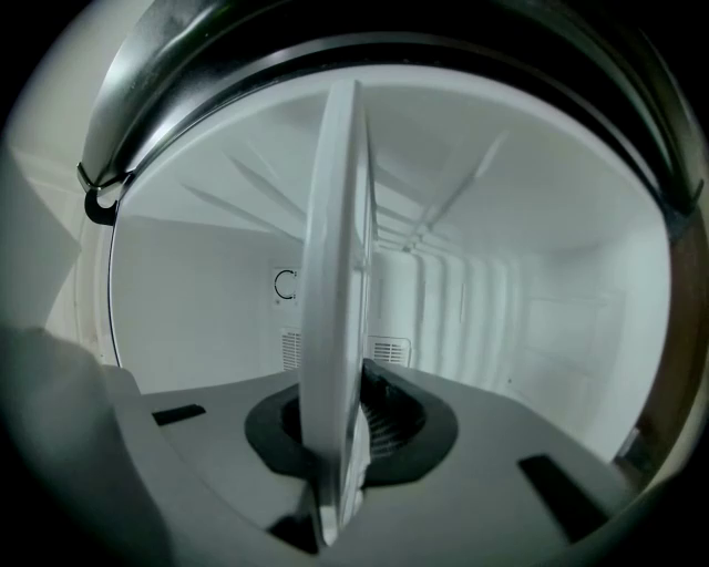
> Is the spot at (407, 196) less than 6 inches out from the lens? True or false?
True
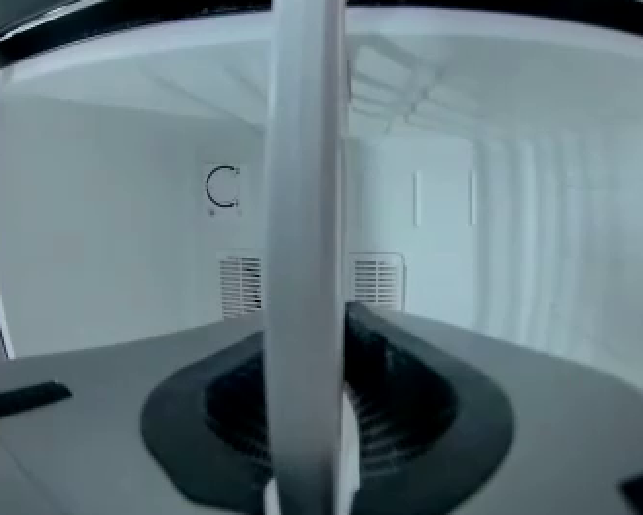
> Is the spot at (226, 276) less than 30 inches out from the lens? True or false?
True
